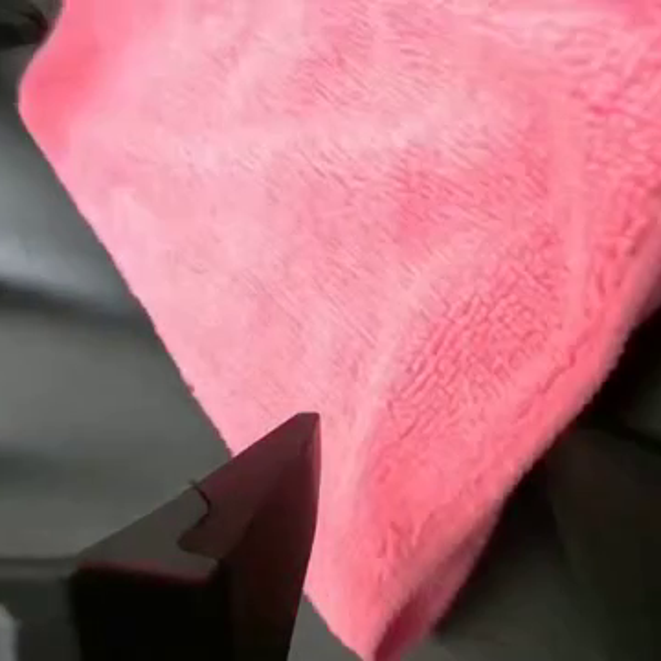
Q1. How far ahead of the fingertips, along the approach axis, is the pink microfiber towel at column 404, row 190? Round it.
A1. approximately 4 cm

